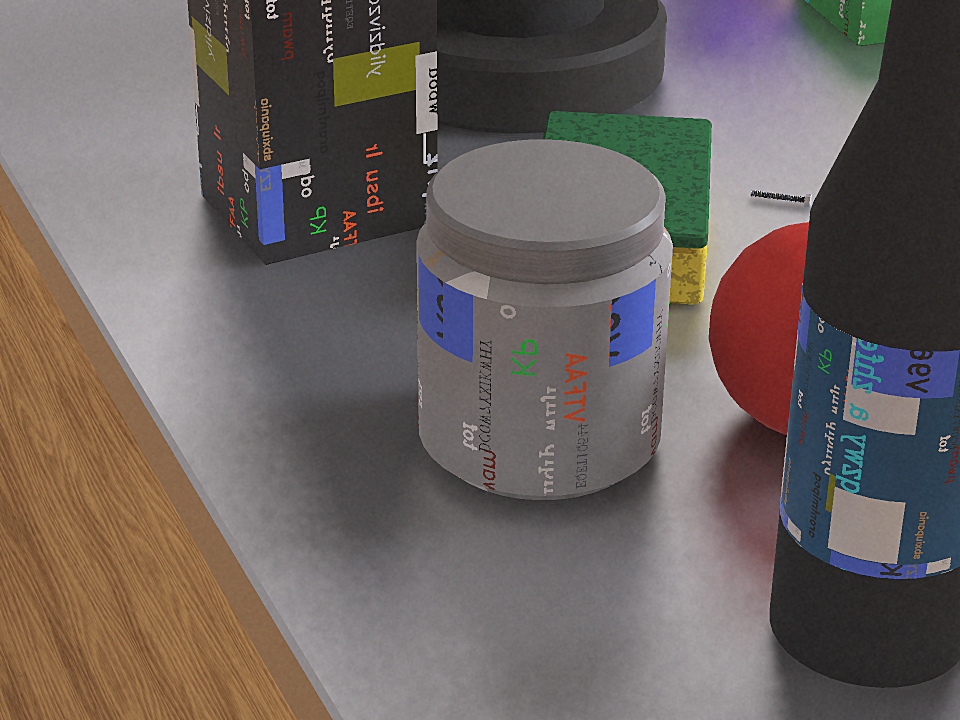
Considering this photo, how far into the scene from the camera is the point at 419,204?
2.744 feet

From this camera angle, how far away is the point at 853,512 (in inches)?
22.50

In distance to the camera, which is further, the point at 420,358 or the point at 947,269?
the point at 420,358

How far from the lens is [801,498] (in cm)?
58.5

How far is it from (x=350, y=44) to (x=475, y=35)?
0.500 ft

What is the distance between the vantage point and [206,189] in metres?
0.858

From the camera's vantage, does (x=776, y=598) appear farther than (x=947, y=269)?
Yes

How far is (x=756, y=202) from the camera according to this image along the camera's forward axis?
865 millimetres

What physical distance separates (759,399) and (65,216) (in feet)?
1.051

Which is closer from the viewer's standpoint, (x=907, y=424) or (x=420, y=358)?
(x=907, y=424)

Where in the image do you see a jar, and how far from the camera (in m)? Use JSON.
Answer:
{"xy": [542, 318], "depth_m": 0.636}

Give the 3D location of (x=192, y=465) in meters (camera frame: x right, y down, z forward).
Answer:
(-0.098, 0.036, 0.695)

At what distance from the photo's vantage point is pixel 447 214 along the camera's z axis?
64.3 cm

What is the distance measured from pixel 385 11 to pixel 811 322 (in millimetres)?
287

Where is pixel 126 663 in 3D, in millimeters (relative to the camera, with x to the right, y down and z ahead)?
(-267, 229, 1547)

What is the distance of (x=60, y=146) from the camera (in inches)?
35.71

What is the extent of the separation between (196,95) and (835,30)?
13.92 inches

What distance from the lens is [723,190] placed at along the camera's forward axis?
34.43 inches
